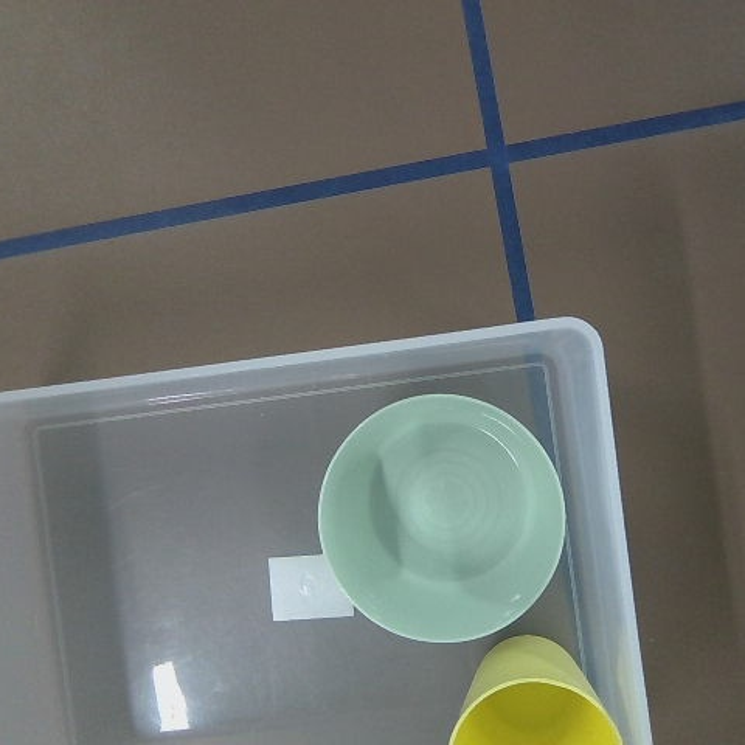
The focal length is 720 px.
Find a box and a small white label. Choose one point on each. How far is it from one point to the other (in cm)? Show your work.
Box: at (134, 503), depth ≈ 39.9 cm
Small white label: at (306, 590), depth ≈ 39.6 cm
Gap in the image plane ≈ 10.7 cm
Depth gap = 39.9 − 39.6 = 0.3 cm
Straight-line distance = √(gap in the image plane² + depth gap²) = √(10.7² + 0.3²) = 10.7 cm
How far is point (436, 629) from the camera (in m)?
0.366
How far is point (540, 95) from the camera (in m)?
0.390
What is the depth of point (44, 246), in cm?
40.2
